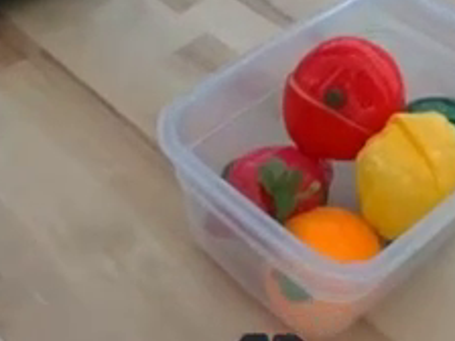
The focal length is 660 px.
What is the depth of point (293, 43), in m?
0.322
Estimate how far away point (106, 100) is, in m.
0.414
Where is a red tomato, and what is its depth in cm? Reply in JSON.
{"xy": [346, 94], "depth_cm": 30.1}
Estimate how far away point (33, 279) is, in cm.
33.7
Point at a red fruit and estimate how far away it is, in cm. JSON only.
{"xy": [277, 175], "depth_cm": 28.6}
